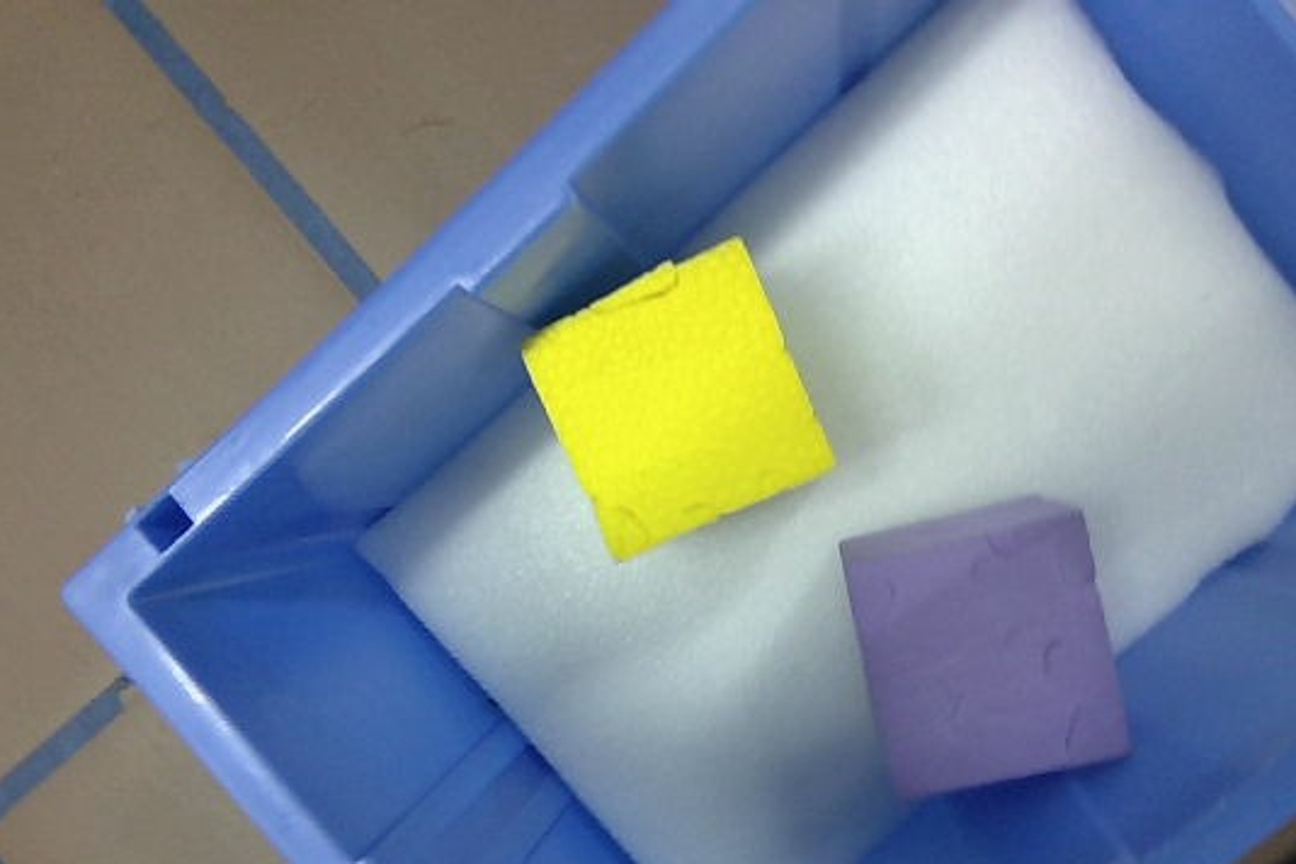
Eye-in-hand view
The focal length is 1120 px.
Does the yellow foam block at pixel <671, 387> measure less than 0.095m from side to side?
Yes.
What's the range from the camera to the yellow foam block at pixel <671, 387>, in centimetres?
27.1cm.
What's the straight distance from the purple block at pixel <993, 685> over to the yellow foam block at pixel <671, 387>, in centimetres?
10.7cm.
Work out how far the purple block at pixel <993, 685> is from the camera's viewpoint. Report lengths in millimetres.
276mm.
